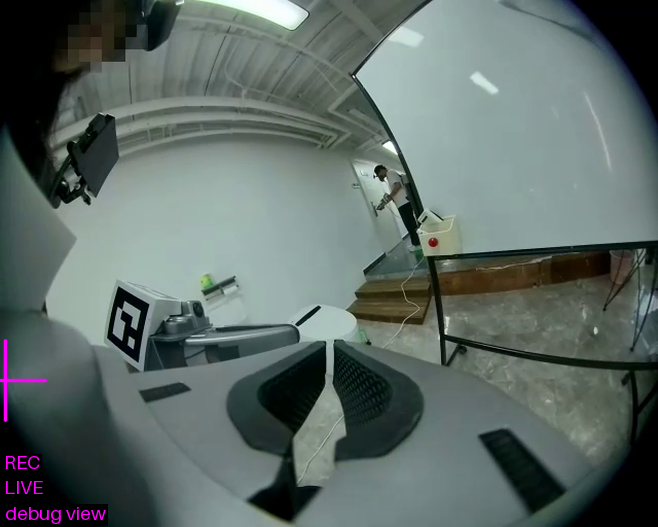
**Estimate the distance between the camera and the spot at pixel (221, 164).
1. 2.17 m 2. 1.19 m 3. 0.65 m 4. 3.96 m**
2. 1.19 m

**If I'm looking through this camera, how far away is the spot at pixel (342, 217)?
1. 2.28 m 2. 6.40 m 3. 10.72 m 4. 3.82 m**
1. 2.28 m

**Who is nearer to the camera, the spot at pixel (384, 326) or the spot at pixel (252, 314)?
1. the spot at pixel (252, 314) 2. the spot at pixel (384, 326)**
1. the spot at pixel (252, 314)

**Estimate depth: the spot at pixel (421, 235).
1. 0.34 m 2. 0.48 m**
2. 0.48 m

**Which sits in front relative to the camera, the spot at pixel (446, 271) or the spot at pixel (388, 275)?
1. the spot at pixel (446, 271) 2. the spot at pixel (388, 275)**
1. the spot at pixel (446, 271)

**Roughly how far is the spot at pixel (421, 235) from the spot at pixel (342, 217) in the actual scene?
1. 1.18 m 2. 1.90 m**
2. 1.90 m

